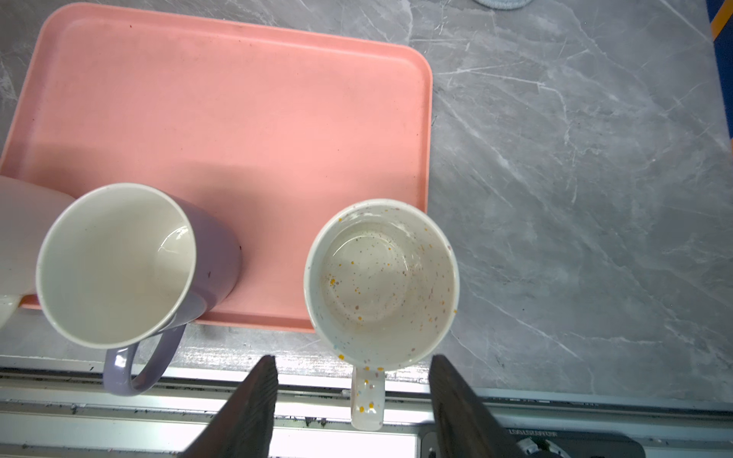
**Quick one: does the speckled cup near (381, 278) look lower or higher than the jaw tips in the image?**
Higher.

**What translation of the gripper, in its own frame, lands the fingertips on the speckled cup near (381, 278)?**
2.4cm to the right / 6.0cm down / 12.5cm forward.

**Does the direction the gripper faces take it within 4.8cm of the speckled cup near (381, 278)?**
Nope.

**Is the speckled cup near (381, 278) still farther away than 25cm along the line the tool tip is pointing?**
Nope.

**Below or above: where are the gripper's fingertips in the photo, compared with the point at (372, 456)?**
Above.

